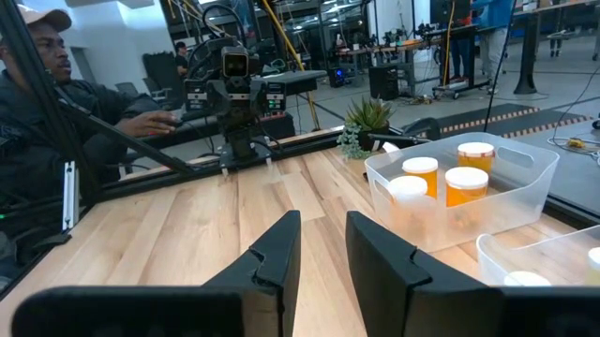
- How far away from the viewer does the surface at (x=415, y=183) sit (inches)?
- Estimated at 14.5 inches.
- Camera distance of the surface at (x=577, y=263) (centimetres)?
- The depth is 24.9 centimetres.
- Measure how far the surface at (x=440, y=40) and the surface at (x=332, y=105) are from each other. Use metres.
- It comes to 1.747 metres.
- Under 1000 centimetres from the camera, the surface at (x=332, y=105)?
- yes
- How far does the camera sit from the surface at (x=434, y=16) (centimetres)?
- I'd say 403.3 centimetres.
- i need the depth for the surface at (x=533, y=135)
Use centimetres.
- I'd estimate 269.3 centimetres.
